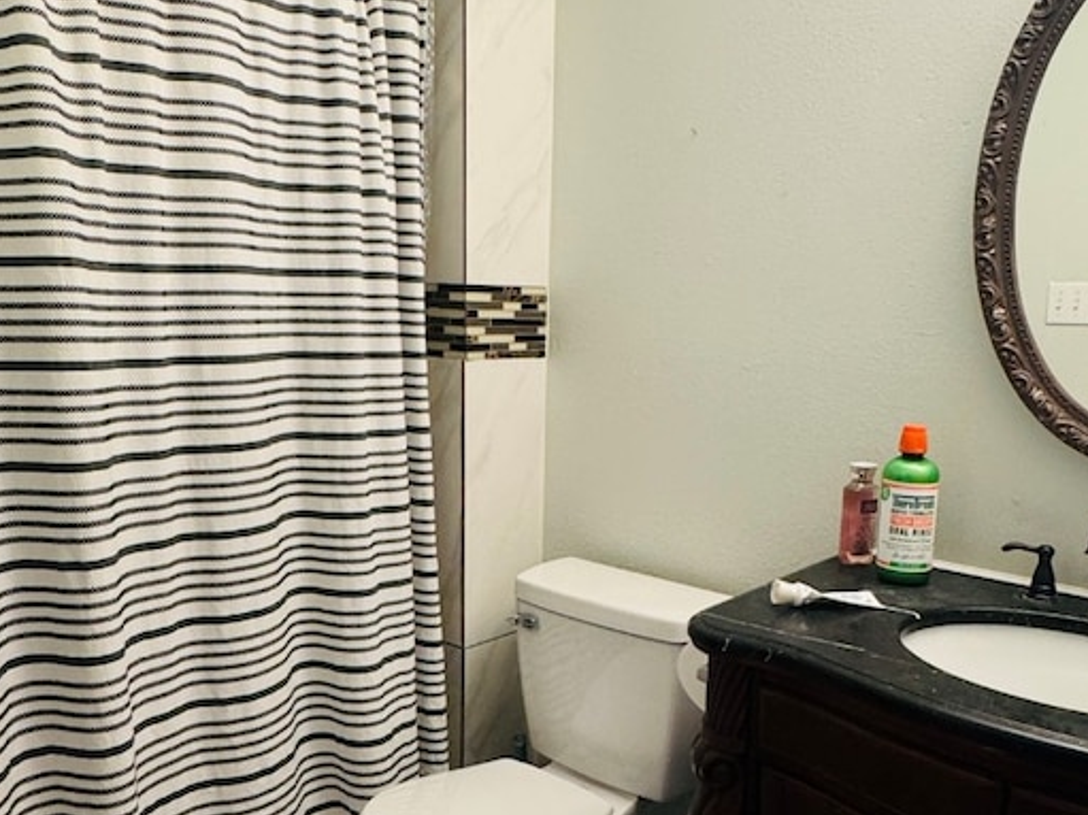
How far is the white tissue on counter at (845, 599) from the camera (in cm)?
121.2
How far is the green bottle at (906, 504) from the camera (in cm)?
130.3
